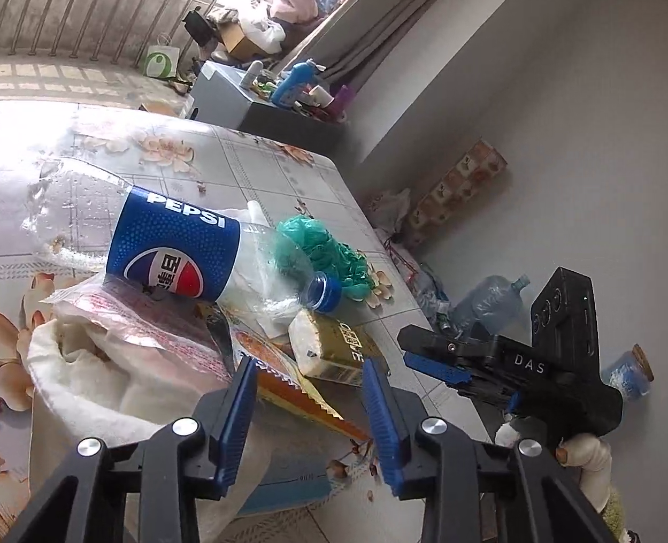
Q1. Camera-wise, pixel (134, 46) or the green plastic bag at (325, 250), which is closer? Answer in a sentence.
A1. When pixel (134, 46) and the green plastic bag at (325, 250) are compared by distance to the camera, the closer is the green plastic bag at (325, 250).

Q2. Camera-wise, the gold tissue pack at (342, 346) or the orange snack wrapper at (288, 389), which is closer? Answer in a sentence.
A2. When the gold tissue pack at (342, 346) and the orange snack wrapper at (288, 389) are compared by distance to the camera, the closer is the orange snack wrapper.

Q3. Camera-wise, pixel (205, 405) or the empty Pepsi bottle at (170, 250), which is closer? Answer in a sentence.
A3. When pixel (205, 405) and the empty Pepsi bottle at (170, 250) are compared by distance to the camera, the closer is pixel (205, 405).

Q4. Camera-wise, pixel (529, 268) or pixel (552, 415), which is closer? Answer in a sentence.
A4. When pixel (529, 268) and pixel (552, 415) are compared by distance to the camera, the closer is pixel (552, 415).

Q5. Camera-wise, pixel (432, 219) or pixel (78, 228), which is closer? Answer in a sentence.
A5. When pixel (432, 219) and pixel (78, 228) are compared by distance to the camera, the closer is pixel (78, 228).

Q6. How far is pixel (184, 451) from me, looking through this camera? Answer in centimetres. Roughly is fine. Answer in a sentence.
A6. The depth at pixel (184, 451) is 7cm.

Q7. Distance of the orange snack wrapper at (288, 389) relative to the gold tissue pack at (342, 346)? Answer in centimetres. Roughly is fine. Answer in a sentence.
A7. Measured in 3D, the distance from the gold tissue pack at (342, 346) to the orange snack wrapper at (288, 389) is 9cm.

